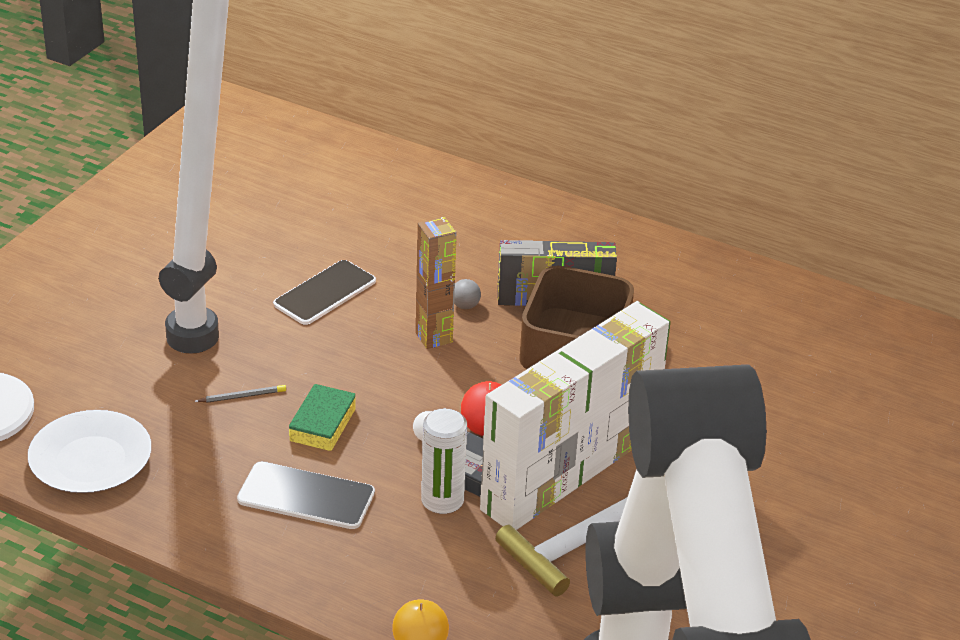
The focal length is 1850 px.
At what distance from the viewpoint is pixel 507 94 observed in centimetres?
282.1

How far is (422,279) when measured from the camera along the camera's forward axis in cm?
250.0

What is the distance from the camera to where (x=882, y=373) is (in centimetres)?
254.9

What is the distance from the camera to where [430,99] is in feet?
9.510

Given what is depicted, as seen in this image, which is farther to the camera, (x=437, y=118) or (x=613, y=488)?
(x=437, y=118)

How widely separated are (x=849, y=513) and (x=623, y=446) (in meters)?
0.296

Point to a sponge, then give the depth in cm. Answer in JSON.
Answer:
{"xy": [322, 417], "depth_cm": 239.4}

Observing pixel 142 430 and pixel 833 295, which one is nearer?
pixel 142 430

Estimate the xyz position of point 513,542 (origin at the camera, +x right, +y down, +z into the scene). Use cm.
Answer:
(4.0, 26.8, 223.3)

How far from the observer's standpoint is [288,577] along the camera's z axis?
220.8 centimetres

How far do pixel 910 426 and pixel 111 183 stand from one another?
4.094 feet

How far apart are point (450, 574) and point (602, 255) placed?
579 mm

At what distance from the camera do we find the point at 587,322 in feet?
8.561

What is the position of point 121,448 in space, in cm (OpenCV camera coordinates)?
(-45.8, 16.4, 236.8)

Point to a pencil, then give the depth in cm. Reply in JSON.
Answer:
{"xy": [243, 394], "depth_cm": 245.6}

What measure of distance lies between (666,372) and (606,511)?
2.024 feet

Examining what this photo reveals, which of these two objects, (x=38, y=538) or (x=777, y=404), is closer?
(x=777, y=404)

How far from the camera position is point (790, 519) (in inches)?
91.20

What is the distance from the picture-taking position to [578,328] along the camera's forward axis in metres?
2.598
